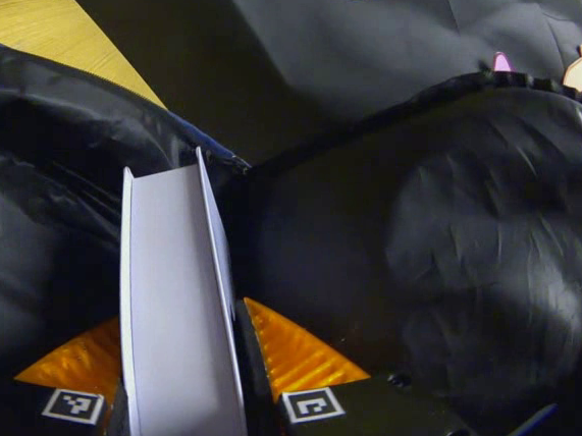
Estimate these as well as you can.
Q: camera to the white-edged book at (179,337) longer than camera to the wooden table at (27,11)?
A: No.
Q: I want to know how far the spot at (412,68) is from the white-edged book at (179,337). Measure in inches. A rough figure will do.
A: 21 inches.
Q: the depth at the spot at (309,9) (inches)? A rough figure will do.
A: 14 inches.
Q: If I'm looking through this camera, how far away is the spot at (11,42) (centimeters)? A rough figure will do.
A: 15 centimeters.
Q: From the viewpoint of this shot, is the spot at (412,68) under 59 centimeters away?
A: Yes.
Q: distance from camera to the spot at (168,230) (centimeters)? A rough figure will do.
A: 12 centimeters.
